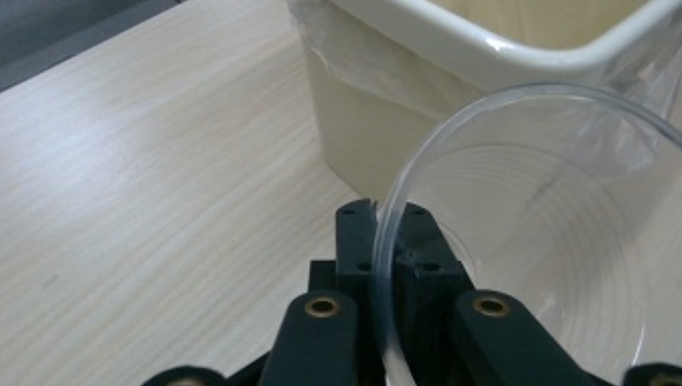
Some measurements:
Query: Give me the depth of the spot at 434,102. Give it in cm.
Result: 17.6 cm
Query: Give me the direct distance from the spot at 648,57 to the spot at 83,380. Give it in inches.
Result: 12.0 in
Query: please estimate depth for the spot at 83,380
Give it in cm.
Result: 22.8 cm
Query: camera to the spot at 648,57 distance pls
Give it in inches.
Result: 6.8 in
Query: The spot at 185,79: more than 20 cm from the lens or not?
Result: yes
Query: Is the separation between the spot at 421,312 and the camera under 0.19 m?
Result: yes
